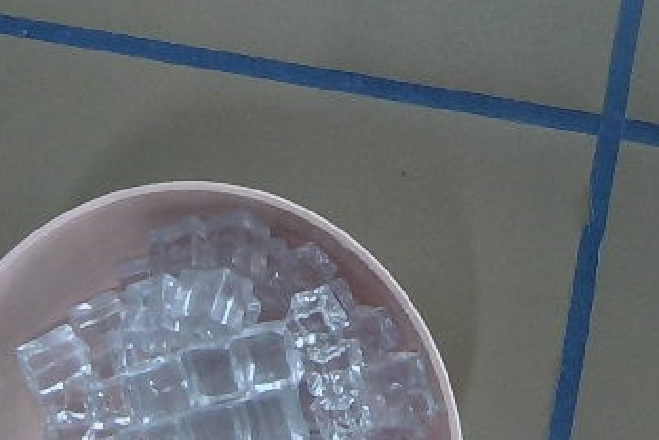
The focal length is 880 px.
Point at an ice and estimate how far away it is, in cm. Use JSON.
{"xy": [54, 357], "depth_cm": 36.9}
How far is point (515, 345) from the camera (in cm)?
39.7
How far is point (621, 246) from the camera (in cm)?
39.7
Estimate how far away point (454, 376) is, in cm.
39.9
